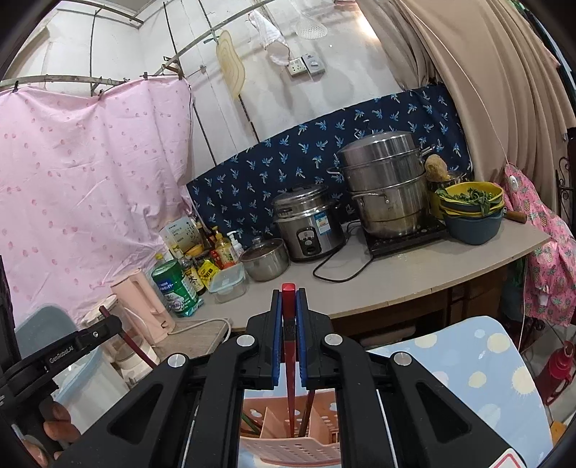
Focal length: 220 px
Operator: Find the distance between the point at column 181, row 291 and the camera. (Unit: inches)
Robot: 29.9 inches
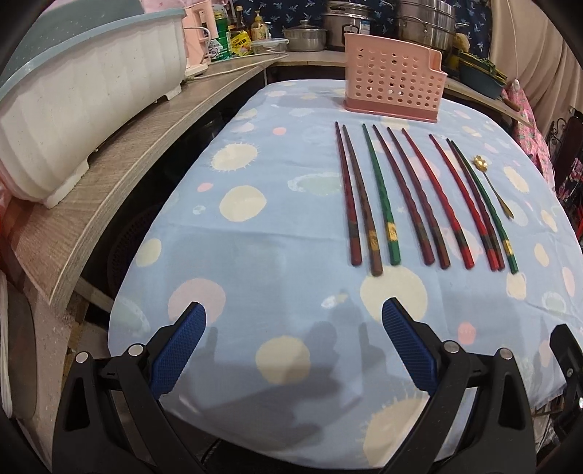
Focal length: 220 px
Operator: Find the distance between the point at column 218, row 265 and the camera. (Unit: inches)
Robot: 7.0 inches
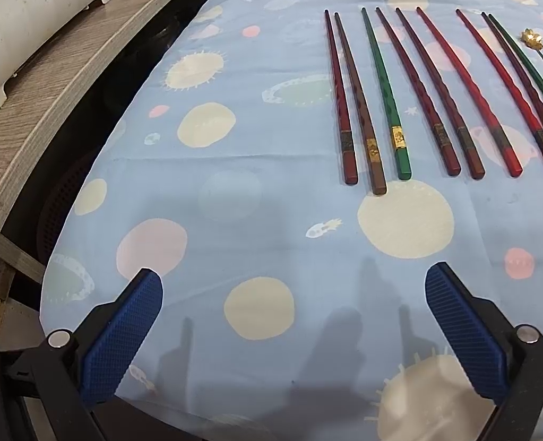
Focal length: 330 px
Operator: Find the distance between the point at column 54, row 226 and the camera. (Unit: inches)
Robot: 19.8 inches
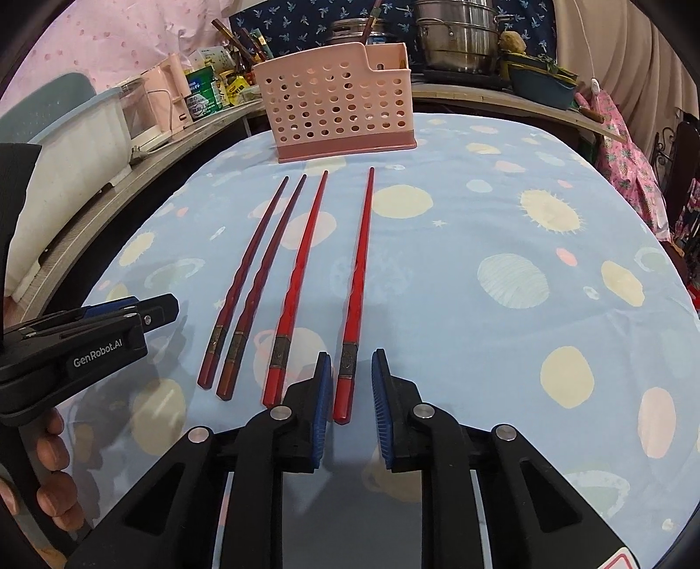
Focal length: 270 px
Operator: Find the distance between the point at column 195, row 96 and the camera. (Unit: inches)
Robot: 23.2 inches
